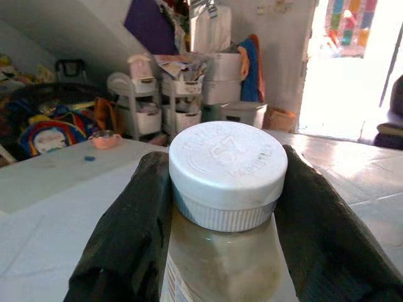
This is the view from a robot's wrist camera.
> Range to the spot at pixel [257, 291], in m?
Roughly 0.084 m from the viewpoint.
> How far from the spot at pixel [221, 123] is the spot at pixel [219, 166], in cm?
Estimated: 3.3 cm.
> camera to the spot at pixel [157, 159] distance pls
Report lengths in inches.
The spot at pixel [157, 159] sits about 3.3 in away.
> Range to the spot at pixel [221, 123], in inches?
4.0 in.
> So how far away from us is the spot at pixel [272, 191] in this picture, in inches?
2.8 in, roughly.
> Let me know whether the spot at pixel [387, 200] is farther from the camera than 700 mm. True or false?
False
